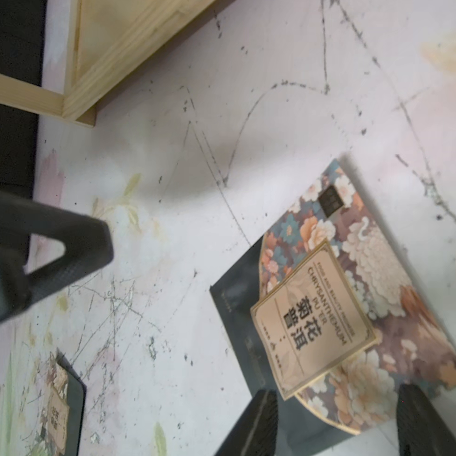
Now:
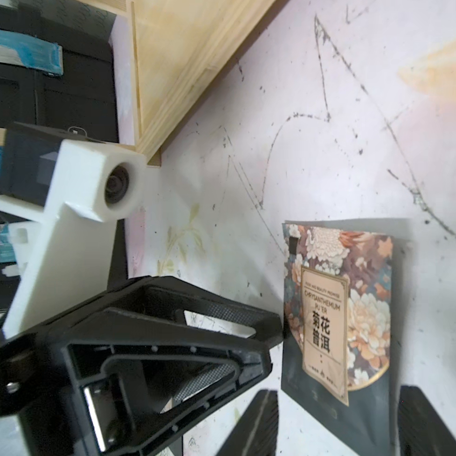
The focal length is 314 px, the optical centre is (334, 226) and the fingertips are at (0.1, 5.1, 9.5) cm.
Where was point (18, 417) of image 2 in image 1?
out of view
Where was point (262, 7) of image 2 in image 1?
out of view
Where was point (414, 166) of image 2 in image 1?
[430, 153]
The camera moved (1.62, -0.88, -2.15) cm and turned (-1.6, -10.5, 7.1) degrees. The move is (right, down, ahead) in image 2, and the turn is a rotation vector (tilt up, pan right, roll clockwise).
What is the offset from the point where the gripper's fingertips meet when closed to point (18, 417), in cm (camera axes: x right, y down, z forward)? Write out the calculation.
In image 1: out of view, so can't triangulate
Depth by eye ~ 11.7 cm
Right of the camera ~ -11.8 cm
Down from the camera ~ 6.7 cm
From the fingertips = (right, down, depth) - fingertips = (-11.8, 6.7, 11.7) - (0.1, 5.1, 9.5) = (-11.9, 1.6, 2.2) cm
Between the fingers? no
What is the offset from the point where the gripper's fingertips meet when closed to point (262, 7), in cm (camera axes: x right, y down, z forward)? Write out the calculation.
In image 1: out of view, so can't triangulate
Depth by eye ~ 15.2 cm
Right of the camera ~ -3.5 cm
Down from the camera ~ -9.9 cm
From the fingertips = (right, down, depth) - fingertips = (-3.5, -9.9, 15.2) - (0.1, 5.1, 9.5) = (-3.6, -15.0, 5.7) cm
Between the fingers? no
